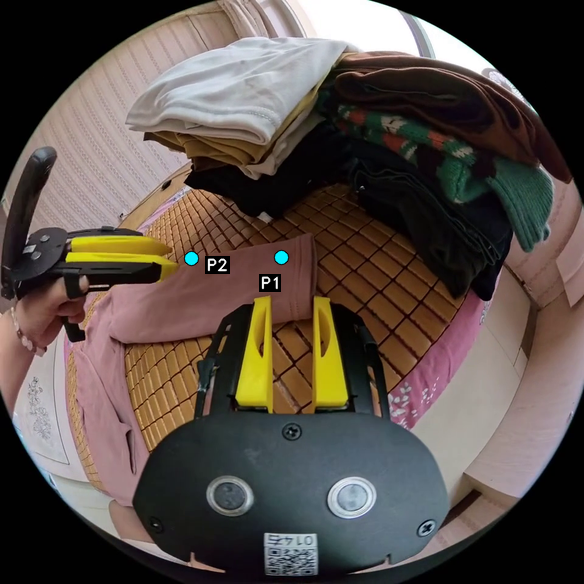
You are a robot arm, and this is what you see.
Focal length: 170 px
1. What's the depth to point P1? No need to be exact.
28 cm.
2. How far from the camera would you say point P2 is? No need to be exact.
38 cm.
